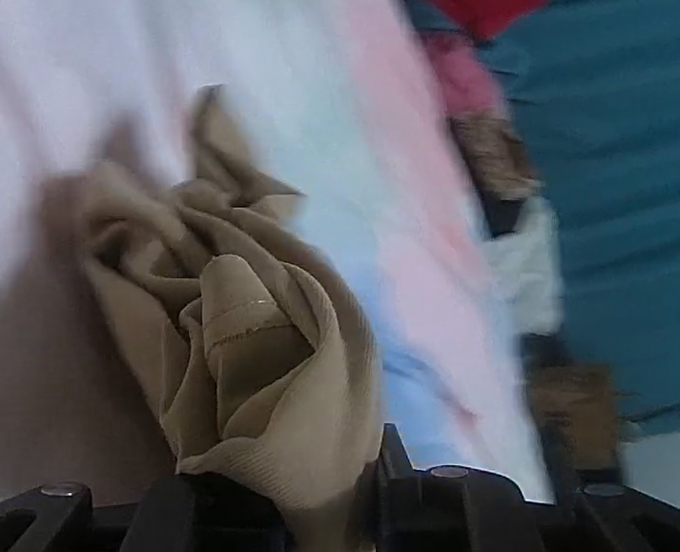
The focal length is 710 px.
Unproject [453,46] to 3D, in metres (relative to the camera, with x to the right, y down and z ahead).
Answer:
(0.268, -0.541, 1.625)

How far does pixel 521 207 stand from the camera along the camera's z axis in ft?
5.281

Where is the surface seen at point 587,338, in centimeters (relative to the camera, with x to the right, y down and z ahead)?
(80.6, 20.5, 224.1)

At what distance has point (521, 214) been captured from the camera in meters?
1.614

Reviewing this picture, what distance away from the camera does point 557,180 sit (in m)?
1.992

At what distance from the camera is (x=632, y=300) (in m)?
2.135

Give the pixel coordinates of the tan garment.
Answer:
[251,314]

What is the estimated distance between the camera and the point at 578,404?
6.653 ft

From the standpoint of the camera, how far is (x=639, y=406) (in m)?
2.339

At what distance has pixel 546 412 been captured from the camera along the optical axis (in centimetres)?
204.7

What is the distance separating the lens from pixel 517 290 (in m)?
1.570
